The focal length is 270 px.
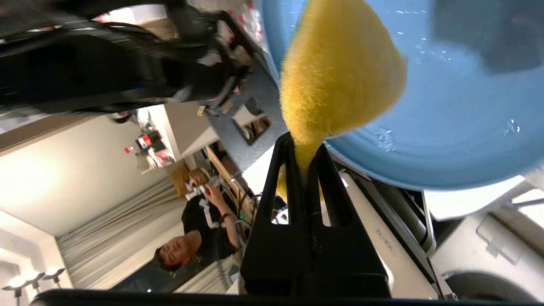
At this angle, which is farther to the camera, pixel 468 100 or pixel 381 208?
pixel 381 208

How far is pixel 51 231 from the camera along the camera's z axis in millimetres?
3449

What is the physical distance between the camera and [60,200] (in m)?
3.254

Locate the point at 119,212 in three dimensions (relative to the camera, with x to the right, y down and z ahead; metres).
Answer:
(-2.053, 0.801, 3.644)

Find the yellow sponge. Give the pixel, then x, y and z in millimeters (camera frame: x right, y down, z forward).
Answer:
(335, 77), at (24, -28, 102)

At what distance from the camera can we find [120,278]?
3.299m

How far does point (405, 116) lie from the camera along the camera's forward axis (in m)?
0.194

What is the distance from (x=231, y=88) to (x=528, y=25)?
330 mm

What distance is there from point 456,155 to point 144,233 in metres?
3.938

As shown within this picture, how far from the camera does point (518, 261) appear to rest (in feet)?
3.108

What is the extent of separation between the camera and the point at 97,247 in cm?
344.1

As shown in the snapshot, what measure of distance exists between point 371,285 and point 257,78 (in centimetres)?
34.4

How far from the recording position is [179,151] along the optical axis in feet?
5.096

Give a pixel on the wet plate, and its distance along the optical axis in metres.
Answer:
[458, 118], 0.167 metres

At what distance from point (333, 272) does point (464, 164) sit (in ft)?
0.487

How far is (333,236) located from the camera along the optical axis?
7.9 centimetres

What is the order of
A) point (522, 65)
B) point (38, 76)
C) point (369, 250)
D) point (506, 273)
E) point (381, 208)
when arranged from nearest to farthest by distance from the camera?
point (369, 250), point (522, 65), point (38, 76), point (381, 208), point (506, 273)

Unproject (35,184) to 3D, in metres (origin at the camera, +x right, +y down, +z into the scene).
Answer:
(-2.632, 0.349, 3.009)

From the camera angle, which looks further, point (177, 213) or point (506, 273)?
point (177, 213)
